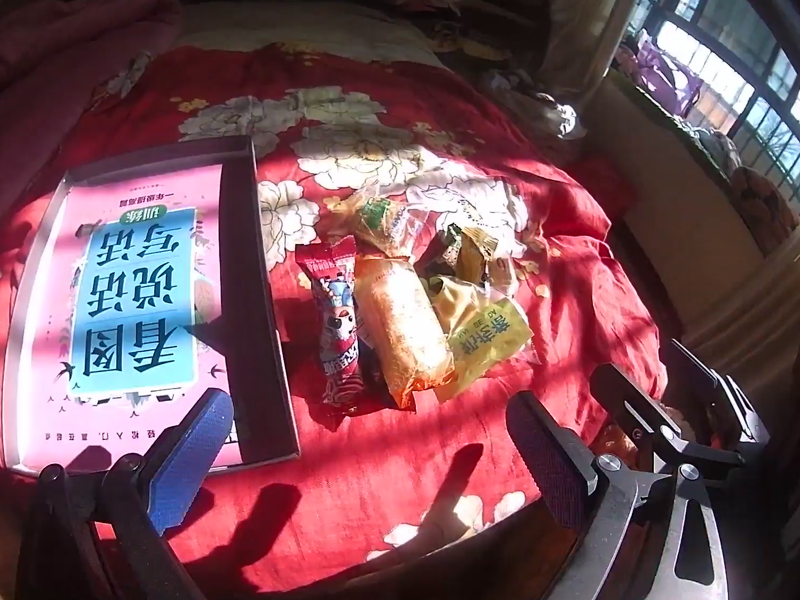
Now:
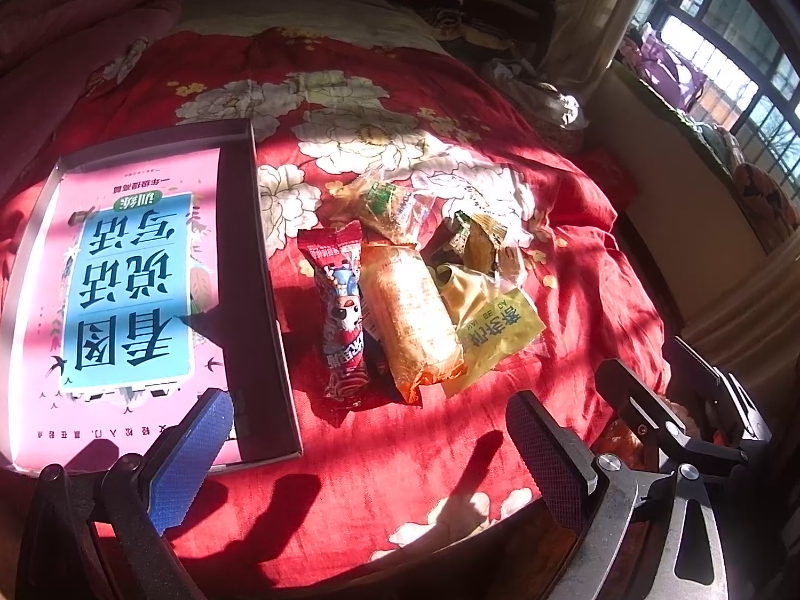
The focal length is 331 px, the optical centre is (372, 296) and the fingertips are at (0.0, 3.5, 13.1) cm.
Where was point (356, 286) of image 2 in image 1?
[351, 297]
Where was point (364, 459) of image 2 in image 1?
[359, 462]
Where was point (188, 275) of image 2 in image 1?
[192, 287]
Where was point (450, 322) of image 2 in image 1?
[441, 331]
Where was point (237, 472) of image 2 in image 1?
[237, 473]
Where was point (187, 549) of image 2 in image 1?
[188, 548]
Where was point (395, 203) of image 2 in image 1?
[390, 218]
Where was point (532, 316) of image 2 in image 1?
[521, 325]
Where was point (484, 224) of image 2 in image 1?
[474, 237]
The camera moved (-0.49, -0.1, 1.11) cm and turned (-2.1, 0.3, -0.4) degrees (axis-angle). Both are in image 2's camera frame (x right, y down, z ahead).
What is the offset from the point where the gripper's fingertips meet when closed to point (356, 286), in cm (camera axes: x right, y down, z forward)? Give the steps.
Same point in image 1: (351, 297)
Lens distortion: small
With the camera's turn undone = (351, 297) rotated by (2.1, -0.3, 0.4) degrees = (349, 285)
Shift in x = 349 - 356 = -7 px, too small to triangulate
Estimated depth ≈ 17.8 cm
Right of the camera = (x - centre x) × depth / focal length = (356 - 372) × 17.8 / 331 = -0.9 cm
Down from the camera = (y - centre y) × depth / focal length = (286 - 296) × 17.8 / 331 = -0.5 cm
Offset = (right, down, depth) - fingertips = (-0.9, -0.5, 17.8) - (0.0, 3.5, 13.1) = (-0.9, -4.0, 4.7) cm
Between the fingers? no
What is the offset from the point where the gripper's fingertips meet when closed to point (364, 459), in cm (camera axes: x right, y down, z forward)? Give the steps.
Same point in image 1: (359, 462)
Lens distortion: too large to triangulate
Estimated depth ≈ 18.3 cm
Right of the camera ≈ -0.5 cm
Down from the camera ≈ 9.9 cm
Offset = (right, down, depth) - fingertips = (-0.5, 9.9, 18.3) - (0.0, 3.5, 13.1) = (-0.5, 6.4, 5.2) cm
Between the fingers? no
